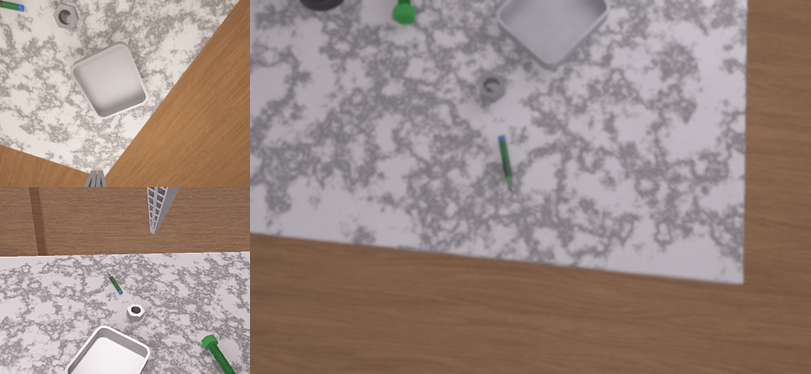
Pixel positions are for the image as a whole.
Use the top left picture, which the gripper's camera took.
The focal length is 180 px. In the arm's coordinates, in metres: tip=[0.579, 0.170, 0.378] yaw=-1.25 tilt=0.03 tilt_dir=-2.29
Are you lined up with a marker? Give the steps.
Marker: pixel (1, 3)
Going straight down, the gripper lands at: (105, 51)
Offset right in the picture ≈ -0.181 m
Offset up in the picture ≈ 0.089 m
Picture right, in the arm's axes = (cos(yaw), sin(yaw)) = (cos(-1.25), sin(-1.25)) = (0.315, -0.949)
Picture up, in the arm's axes = (-sin(yaw), cos(yaw)) = (0.949, 0.315)
Move = offset right · picture right + offset up · picture up = -0.181 · (0.315, -0.949) + 0.089 · (0.949, 0.315) = (0.027, 0.200) m
Goal = tip + move = (0.579, 0.170) + (0.027, 0.200) = (0.606, 0.370) m
Distance to move = √(0.027² + 0.200²) = 0.202 m
Lined up (within 0.02 m)? 0.202 ≥ 0.02, so no
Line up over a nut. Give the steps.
Nut: pixel (60, 19)
Going straight down, the gripper lands at: (105, 51)
Offset right in the picture ≈ -0.081 m
Offset up in the picture ≈ 0.063 m
Picture right, in the arm's axes = (cos(yaw), sin(yaw)) = (cos(-1.25), sin(-1.25)) = (0.315, -0.949)
Picture up, in the arm's axes = (-sin(yaw), cos(yaw)) = (0.949, 0.315)
Move = offset right · picture right + offset up · picture up = -0.081 · (0.315, -0.949) + 0.063 · (0.949, 0.315) = (0.034, 0.097) m
Goal = tip + move = (0.579, 0.170) + (0.034, 0.097) = (0.613, 0.267) m
Distance to move = √(0.034² + 0.097²) = 0.103 m
Lined up to begin with (within 0.02 m)? 0.103 ≥ 0.02, so no
